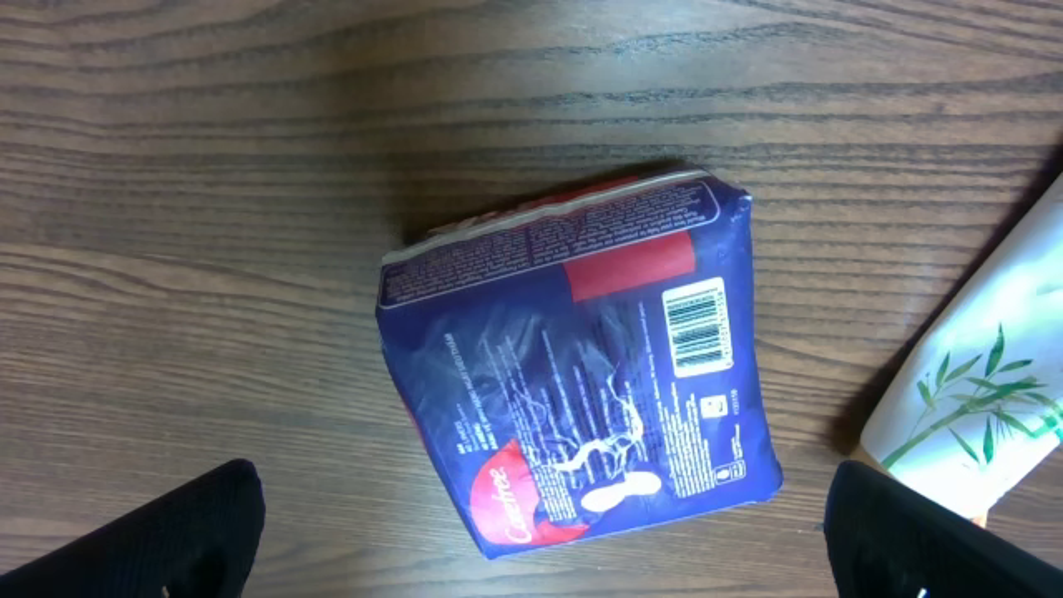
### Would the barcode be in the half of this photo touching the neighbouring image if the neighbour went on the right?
yes

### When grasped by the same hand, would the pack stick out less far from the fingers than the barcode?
no

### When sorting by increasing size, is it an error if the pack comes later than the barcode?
no

